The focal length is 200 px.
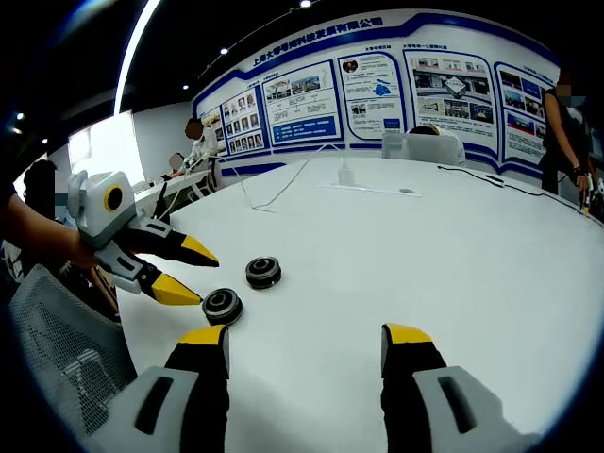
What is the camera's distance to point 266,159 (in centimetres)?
295.9

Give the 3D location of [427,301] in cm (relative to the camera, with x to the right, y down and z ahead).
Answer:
(12.3, 6.8, 16.6)

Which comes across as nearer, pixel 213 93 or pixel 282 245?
pixel 282 245

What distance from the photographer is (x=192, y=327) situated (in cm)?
17.5

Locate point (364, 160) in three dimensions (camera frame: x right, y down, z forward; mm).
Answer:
(305, -377, 952)

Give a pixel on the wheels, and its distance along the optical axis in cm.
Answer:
[223,307], 17.6 cm

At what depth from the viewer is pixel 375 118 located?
180.1 cm

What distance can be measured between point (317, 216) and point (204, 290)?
0.812 ft

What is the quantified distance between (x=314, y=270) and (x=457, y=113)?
84.88 inches

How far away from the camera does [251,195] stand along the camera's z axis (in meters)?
0.60

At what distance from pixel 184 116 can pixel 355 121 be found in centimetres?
372.8

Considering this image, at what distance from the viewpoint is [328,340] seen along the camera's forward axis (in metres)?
0.15

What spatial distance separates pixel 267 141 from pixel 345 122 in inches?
50.97

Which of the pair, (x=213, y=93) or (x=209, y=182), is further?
(x=213, y=93)

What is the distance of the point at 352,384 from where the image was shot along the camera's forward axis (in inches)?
4.44

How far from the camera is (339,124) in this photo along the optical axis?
6.770 ft

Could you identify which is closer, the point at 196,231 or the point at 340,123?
the point at 196,231

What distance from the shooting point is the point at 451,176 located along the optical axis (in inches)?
22.55
